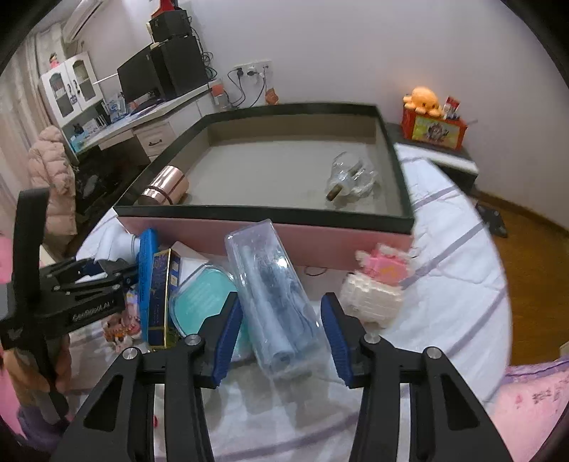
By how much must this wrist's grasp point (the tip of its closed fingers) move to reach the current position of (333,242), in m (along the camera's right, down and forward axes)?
(0.034, -0.037, 0.014)

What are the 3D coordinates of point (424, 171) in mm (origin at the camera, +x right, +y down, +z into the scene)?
(181, -91, 222)

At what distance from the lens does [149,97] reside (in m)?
1.195

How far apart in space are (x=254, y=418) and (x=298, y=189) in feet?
0.689

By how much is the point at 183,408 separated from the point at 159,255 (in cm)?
14.1

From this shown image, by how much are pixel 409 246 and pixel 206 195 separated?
0.223m

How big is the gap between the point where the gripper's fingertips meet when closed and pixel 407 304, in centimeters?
9.1

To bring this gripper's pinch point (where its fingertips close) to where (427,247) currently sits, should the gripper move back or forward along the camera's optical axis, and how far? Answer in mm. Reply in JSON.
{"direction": "forward", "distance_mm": 30}

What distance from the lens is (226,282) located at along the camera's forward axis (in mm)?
141

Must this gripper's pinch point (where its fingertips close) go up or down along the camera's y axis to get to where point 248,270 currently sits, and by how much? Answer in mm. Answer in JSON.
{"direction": "up", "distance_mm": 22}

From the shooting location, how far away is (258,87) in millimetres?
1078

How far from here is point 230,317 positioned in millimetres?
92

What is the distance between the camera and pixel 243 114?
306 mm

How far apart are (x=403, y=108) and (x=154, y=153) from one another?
1387 millimetres

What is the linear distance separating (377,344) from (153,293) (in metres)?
0.149

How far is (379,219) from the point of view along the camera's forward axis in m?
0.120

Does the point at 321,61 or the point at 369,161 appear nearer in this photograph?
the point at 369,161

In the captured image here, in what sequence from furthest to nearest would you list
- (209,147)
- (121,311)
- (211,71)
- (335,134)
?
(211,71) → (209,147) → (335,134) → (121,311)

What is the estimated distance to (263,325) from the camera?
9.7 centimetres

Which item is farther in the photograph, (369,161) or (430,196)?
(369,161)

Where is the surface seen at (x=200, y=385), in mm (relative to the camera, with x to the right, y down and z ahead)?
(-27, 49, 60)

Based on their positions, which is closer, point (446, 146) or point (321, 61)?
point (446, 146)

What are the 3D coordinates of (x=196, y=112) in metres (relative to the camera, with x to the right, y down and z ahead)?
(-0.470, -0.736, 1.010)

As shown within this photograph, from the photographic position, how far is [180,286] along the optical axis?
5.74 inches

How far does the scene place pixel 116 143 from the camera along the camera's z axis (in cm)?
102.0

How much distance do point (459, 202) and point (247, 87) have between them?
4.416 ft

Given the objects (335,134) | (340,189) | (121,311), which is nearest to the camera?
(121,311)
